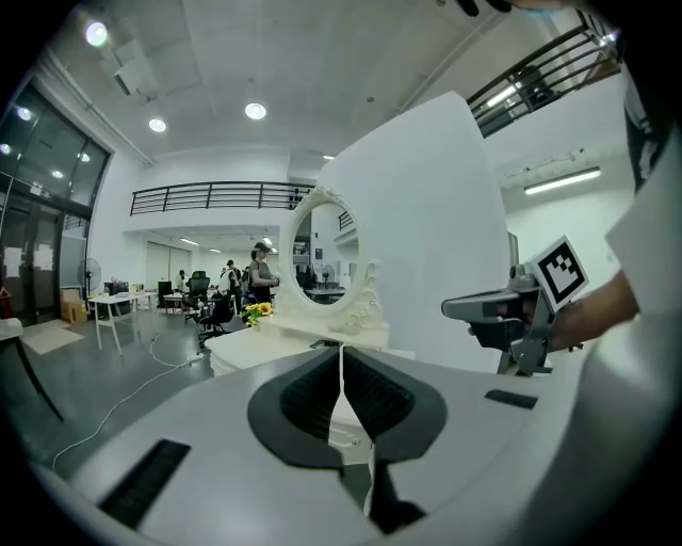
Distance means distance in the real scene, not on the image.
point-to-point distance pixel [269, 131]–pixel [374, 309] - 5.06 m
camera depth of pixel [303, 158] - 4.29 m
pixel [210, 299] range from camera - 2.14 m
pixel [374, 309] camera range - 0.73 m
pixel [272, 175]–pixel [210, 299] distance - 3.52 m
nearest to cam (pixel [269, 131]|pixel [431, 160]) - pixel [431, 160]
